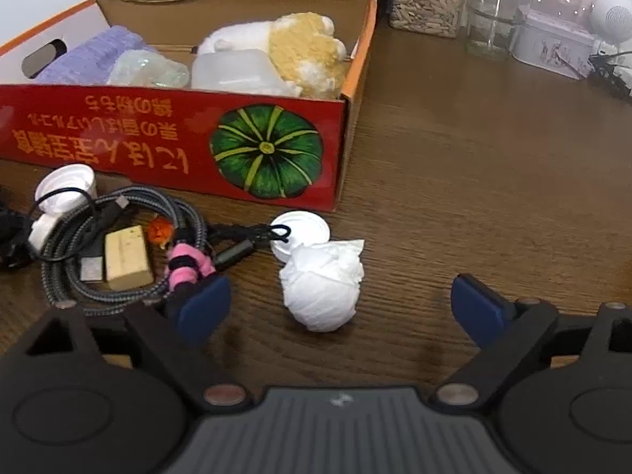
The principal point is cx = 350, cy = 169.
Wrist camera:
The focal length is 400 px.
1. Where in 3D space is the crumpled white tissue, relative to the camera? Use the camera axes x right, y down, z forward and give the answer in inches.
(-0.3, 1.7, 6.2)
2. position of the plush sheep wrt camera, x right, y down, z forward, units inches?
(-1.3, -3.9, 11.1)
